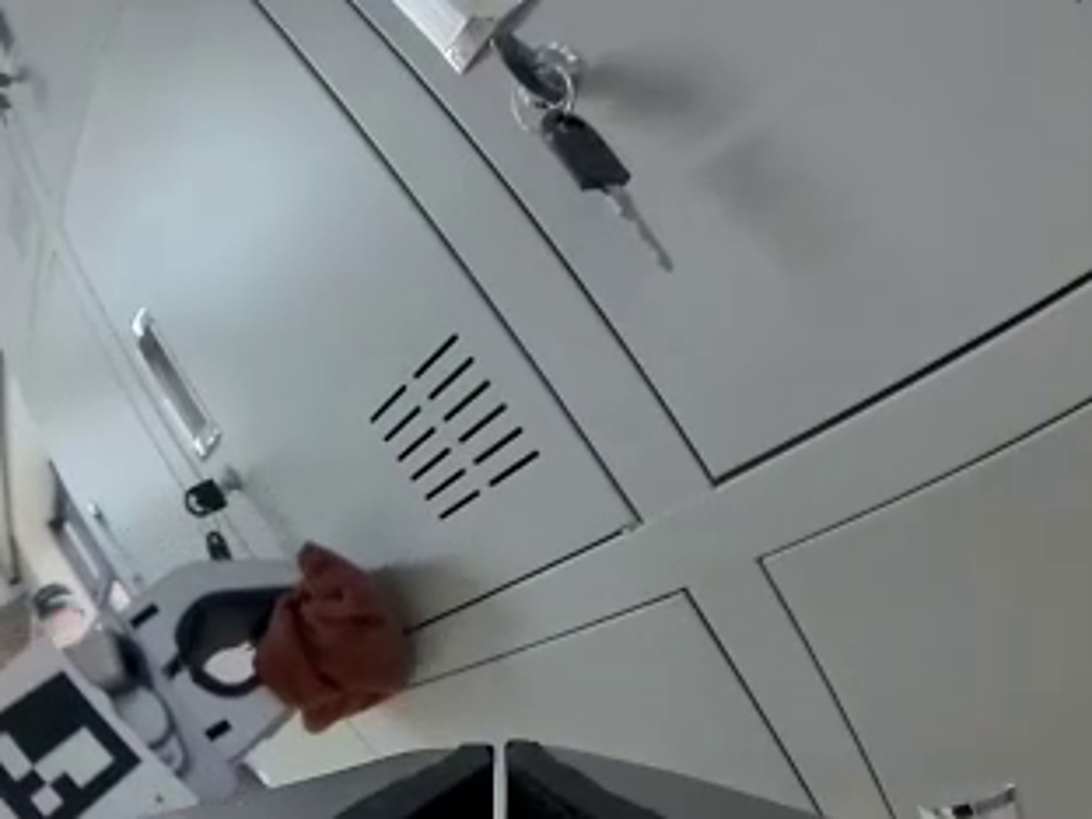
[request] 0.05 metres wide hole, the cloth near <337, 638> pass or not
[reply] No
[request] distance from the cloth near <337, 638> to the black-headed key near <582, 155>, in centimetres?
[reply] Approx. 22 centimetres
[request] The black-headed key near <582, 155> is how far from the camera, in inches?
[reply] Approx. 5 inches
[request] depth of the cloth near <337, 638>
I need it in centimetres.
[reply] Approx. 24 centimetres
